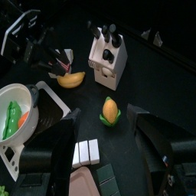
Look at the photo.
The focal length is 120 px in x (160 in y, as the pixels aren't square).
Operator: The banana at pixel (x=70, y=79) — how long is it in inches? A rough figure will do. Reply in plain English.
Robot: The longest measurement of the banana at pixel (x=70, y=79) is around 3 inches.
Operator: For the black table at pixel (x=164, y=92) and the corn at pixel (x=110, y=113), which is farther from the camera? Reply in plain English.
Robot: From the camera's viewpoint, the farther of the black table at pixel (x=164, y=92) and the corn at pixel (x=110, y=113) is the black table.
